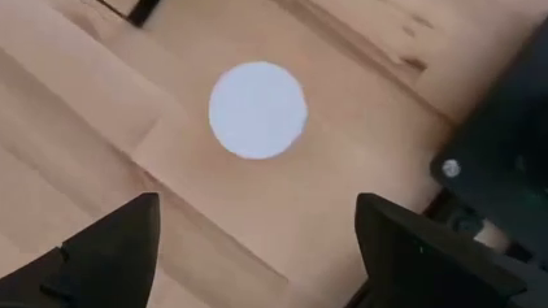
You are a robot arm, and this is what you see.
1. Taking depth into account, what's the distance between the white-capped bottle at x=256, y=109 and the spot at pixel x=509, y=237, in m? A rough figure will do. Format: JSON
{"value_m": 0.17}
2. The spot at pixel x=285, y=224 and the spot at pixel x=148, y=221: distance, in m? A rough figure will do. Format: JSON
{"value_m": 0.18}
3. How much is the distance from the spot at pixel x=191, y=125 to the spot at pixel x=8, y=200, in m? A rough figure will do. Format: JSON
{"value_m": 0.13}
